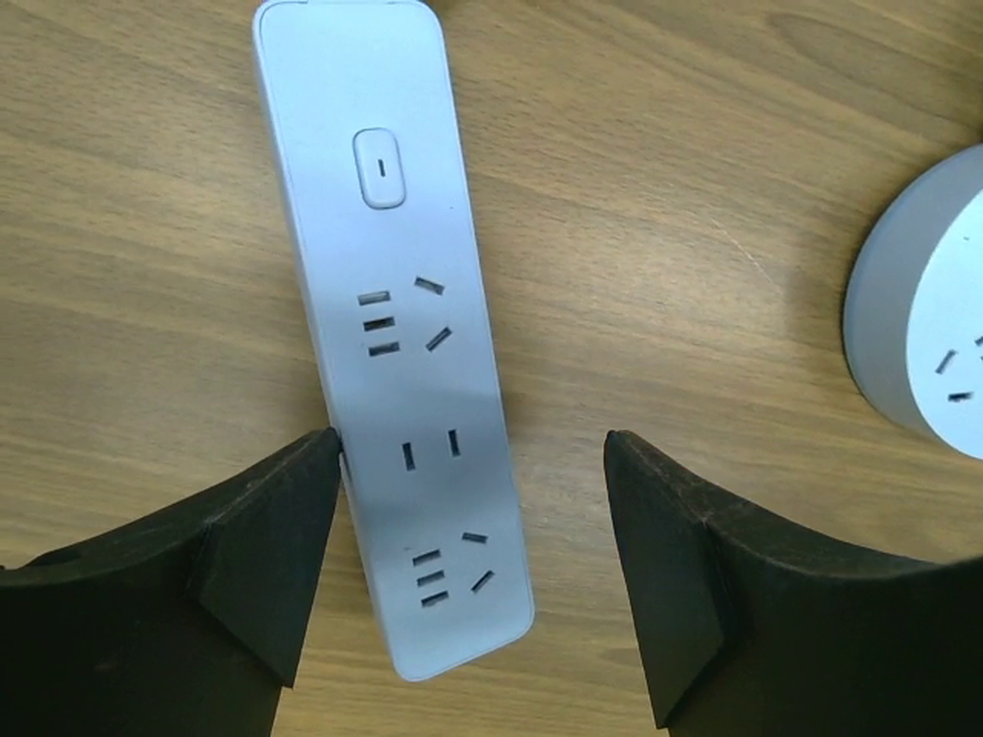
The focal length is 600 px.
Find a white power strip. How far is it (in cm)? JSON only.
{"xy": [357, 95], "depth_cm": 13.6}
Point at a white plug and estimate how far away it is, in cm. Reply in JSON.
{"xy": [913, 315], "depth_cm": 17.4}
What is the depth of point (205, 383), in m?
0.17
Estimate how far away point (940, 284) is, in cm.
17.1
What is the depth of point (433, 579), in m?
0.16
